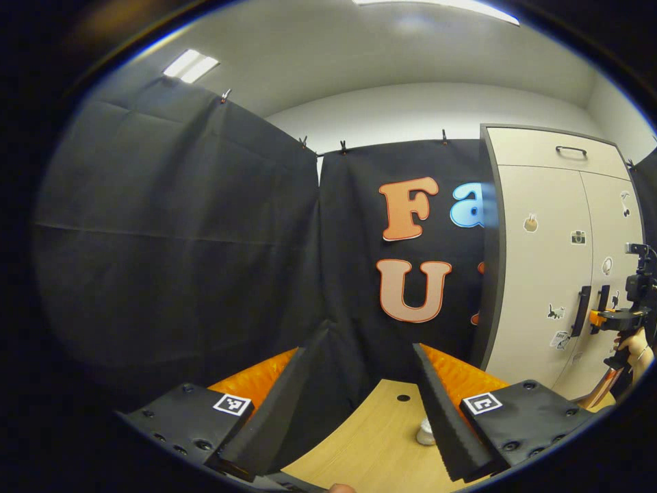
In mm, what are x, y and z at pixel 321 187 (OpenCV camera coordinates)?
(-45, -369, 1167)

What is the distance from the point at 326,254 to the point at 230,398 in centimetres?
104.1

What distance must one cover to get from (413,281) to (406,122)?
154.3cm

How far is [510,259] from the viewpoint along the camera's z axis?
0.370 m

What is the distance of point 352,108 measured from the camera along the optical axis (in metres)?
1.828

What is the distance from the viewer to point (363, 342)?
3.565 ft

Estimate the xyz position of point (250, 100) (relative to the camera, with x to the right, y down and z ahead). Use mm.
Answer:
(-1116, -2164, 2141)

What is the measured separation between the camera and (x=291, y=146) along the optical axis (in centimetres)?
93.2

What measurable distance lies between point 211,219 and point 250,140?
1.244 ft

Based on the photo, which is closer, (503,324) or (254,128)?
(503,324)

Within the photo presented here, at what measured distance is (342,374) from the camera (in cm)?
105.1

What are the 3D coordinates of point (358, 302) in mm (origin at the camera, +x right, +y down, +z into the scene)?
(155, 332, 1101)

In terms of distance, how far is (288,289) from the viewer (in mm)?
869

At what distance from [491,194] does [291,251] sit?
773 mm

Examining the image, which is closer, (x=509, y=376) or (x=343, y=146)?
(x=509, y=376)

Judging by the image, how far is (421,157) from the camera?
3.111ft

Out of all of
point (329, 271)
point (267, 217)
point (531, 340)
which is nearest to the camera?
point (531, 340)

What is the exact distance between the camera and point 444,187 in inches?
34.68

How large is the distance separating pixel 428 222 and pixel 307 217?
56.6cm

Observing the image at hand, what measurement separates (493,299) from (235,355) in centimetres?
77.9

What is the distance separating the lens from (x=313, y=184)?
1.111m

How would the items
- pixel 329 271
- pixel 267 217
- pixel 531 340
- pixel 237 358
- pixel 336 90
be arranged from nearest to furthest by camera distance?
pixel 531 340, pixel 237 358, pixel 267 217, pixel 329 271, pixel 336 90
